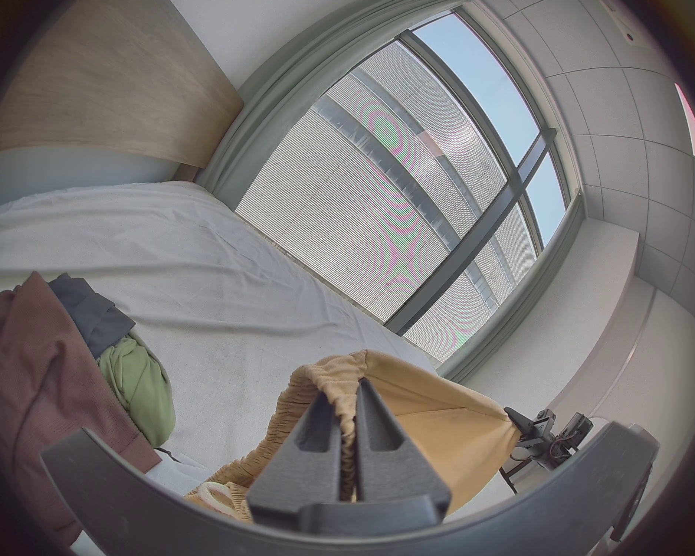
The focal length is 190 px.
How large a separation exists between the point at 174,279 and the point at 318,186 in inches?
35.23

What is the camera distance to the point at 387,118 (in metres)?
0.941

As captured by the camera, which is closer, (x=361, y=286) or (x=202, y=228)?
(x=202, y=228)

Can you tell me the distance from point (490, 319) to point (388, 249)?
121.9 centimetres

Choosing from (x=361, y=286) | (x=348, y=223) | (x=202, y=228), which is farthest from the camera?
(x=361, y=286)

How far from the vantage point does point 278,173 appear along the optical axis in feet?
3.076

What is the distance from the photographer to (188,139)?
1.680 feet

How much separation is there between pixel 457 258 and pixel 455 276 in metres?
0.141

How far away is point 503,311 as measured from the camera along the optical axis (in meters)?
1.438

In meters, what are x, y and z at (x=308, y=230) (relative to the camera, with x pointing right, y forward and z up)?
(-0.228, 1.091, 0.277)

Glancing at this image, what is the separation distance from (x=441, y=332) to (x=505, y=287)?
30.39 inches

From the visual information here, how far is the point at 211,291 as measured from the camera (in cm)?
38.4

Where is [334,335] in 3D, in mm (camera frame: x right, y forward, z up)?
(-45, 677, -208)

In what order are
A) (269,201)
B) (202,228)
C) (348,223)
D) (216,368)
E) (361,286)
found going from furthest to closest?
1. (361,286)
2. (348,223)
3. (269,201)
4. (202,228)
5. (216,368)

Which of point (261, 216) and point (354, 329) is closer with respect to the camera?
point (354, 329)

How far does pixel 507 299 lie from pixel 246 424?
2041mm

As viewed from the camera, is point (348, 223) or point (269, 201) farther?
point (348, 223)

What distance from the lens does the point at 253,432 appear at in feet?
0.729

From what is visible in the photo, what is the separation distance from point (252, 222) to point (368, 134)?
843mm

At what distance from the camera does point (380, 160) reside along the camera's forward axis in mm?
1030

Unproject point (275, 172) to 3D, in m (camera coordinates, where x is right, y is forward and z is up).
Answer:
(-0.392, 0.933, 0.582)

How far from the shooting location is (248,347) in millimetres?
350

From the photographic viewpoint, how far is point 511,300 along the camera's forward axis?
1.417 meters
